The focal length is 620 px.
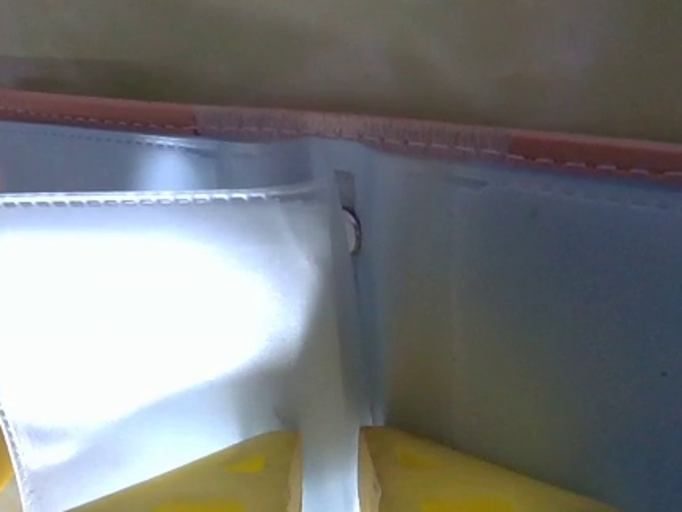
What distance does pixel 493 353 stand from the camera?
0.081 m

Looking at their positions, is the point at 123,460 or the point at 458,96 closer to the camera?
the point at 458,96

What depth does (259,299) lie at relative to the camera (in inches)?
3.39

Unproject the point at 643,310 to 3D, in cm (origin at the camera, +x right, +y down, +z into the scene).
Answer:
(3.3, 0.6, 7.0)

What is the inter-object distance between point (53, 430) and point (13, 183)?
0.046 metres

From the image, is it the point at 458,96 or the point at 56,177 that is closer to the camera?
the point at 458,96

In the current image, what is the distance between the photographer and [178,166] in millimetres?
94

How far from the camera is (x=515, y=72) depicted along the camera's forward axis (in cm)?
6.8

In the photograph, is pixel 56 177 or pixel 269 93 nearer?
pixel 269 93

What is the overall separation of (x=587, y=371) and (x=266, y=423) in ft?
0.155

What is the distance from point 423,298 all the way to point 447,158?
0.019 metres

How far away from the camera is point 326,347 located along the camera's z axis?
89 millimetres

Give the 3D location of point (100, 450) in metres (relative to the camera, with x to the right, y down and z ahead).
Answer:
(-0.041, 0.033, 0.106)

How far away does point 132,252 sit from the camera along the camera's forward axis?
0.276ft

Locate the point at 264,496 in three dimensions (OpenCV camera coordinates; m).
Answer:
(-0.009, 0.027, 0.072)

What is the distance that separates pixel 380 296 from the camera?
0.281 feet

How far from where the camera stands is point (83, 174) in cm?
10.4

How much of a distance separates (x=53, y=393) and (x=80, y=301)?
20mm

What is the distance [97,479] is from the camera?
11.0 centimetres

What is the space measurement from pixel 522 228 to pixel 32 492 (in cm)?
9.9
